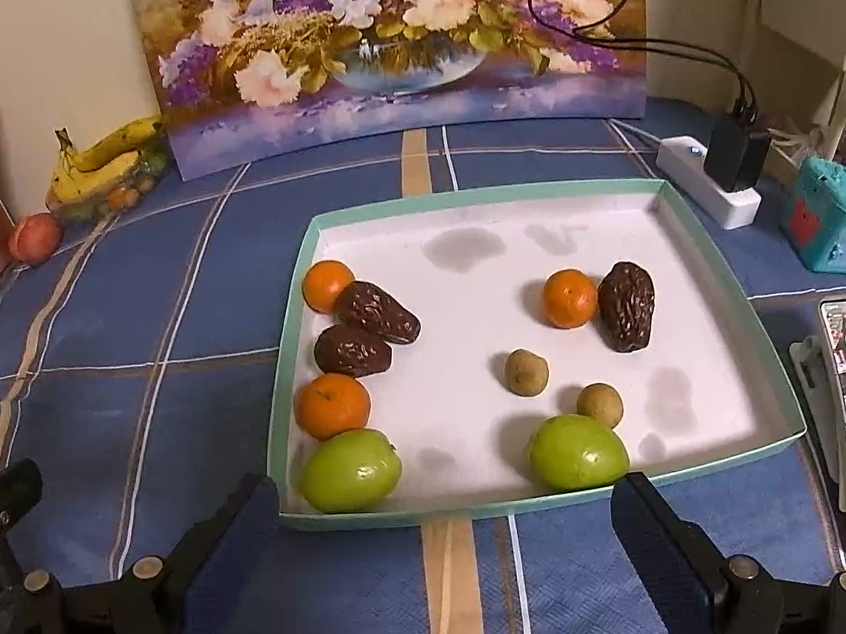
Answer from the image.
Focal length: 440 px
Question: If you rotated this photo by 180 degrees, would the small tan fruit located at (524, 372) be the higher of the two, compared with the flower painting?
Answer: yes

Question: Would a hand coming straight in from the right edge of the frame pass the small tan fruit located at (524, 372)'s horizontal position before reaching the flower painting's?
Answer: yes

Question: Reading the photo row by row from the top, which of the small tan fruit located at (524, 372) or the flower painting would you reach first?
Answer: the flower painting

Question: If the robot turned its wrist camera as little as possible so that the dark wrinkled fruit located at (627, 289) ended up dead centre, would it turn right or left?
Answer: right

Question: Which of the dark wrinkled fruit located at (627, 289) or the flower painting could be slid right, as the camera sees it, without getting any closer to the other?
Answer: the dark wrinkled fruit

